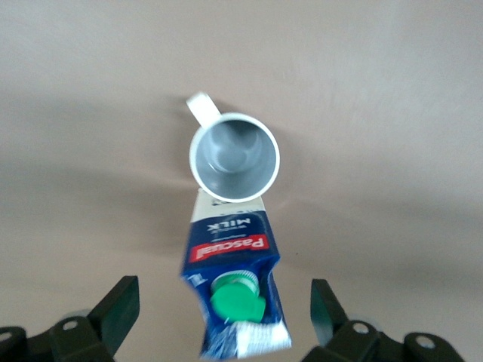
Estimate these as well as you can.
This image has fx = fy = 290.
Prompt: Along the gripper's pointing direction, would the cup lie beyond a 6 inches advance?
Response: yes

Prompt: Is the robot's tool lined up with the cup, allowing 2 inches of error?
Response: no

